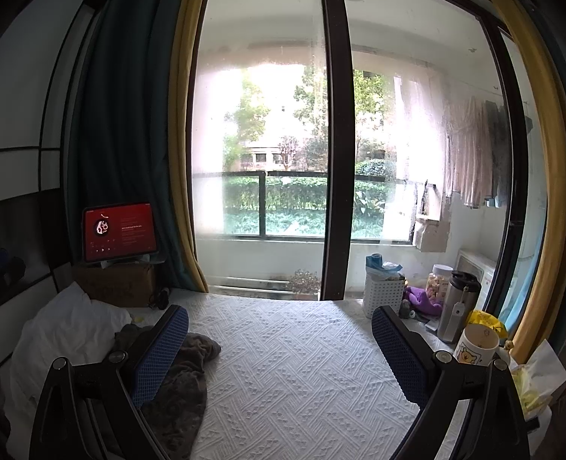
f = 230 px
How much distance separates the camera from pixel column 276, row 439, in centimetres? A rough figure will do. 24 cm
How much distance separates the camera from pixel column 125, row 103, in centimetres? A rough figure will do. 49 cm
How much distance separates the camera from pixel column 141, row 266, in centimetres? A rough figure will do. 54 cm
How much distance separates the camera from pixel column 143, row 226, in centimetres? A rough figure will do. 60 cm
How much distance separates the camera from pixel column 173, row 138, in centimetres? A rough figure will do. 50 cm
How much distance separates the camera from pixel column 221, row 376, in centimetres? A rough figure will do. 37 cm
